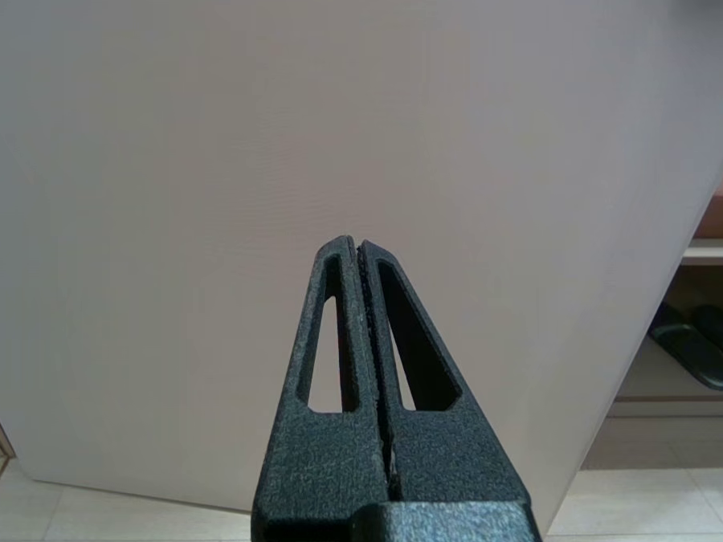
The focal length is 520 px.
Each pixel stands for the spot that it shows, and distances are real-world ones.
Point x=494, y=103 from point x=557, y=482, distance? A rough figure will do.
about 23 in
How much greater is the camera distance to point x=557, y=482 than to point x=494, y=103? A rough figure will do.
about 12 in
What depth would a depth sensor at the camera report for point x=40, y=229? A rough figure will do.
about 24 in
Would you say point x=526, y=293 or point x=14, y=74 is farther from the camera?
point x=526, y=293
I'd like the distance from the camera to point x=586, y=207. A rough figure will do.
about 22 in
